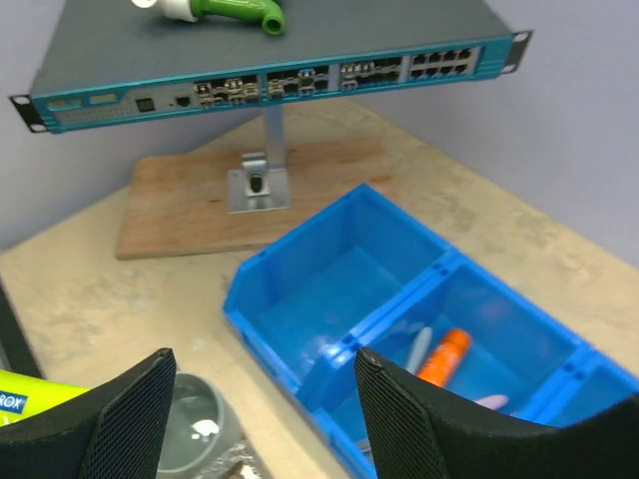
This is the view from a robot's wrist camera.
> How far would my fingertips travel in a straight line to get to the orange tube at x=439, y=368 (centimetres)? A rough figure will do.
40
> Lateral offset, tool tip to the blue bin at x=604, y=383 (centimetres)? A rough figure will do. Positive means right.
32
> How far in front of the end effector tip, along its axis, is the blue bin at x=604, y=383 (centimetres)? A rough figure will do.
12
